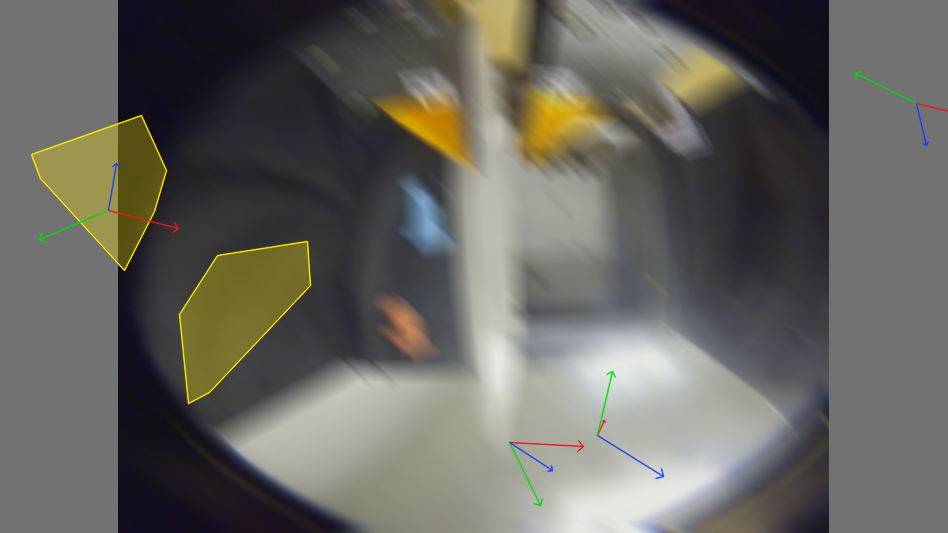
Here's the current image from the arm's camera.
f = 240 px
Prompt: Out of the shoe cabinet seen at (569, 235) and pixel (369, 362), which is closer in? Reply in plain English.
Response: Comparing the shoe cabinet seen at (569, 235) and pixel (369, 362), the smaller distance from the camera belongs to the shoe cabinet seen at (569, 235).

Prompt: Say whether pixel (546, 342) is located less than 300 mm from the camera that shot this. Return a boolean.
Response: False

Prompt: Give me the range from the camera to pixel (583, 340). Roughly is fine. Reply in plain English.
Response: Seen from the camera, pixel (583, 340) lies at a depth of 546 mm.

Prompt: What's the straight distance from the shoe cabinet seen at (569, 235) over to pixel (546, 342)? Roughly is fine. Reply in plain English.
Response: The vector from the shoe cabinet seen at (569, 235) to pixel (546, 342) has a length of 420 mm.

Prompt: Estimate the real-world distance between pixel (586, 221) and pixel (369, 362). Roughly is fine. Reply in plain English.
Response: The actual distance between pixel (586, 221) and pixel (369, 362) is close to 1185 mm.

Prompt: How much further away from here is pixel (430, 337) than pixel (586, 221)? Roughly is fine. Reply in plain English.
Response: The additional distance from the camera to pixel (430, 337), beyond pixel (586, 221), is 280 mm.

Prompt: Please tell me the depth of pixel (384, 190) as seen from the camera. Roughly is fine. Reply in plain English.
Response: The camera depth at pixel (384, 190) is 898 mm.

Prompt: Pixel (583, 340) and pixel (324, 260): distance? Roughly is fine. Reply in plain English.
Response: The direct distance between pixel (583, 340) and pixel (324, 260) works out to 978 mm.

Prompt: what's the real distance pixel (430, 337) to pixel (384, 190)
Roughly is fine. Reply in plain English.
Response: The distance from pixel (430, 337) to pixel (384, 190) is 743 mm.

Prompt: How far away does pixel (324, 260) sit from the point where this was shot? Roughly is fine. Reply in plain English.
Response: Relative to the camera, pixel (324, 260) sits at a depth of 868 mm.

